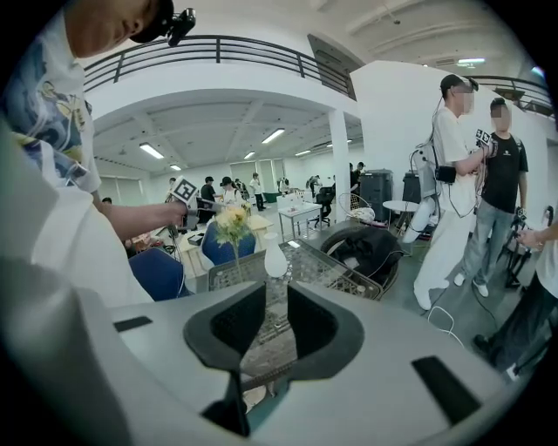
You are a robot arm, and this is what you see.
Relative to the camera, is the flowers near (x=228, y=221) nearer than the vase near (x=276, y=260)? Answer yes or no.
yes
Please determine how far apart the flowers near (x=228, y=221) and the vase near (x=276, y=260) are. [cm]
~27.0 cm
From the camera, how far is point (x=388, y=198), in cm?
~203.8 cm
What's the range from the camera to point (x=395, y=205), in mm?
~1286 mm
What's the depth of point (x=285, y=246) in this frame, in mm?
~838 mm
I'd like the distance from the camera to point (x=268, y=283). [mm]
~551 mm
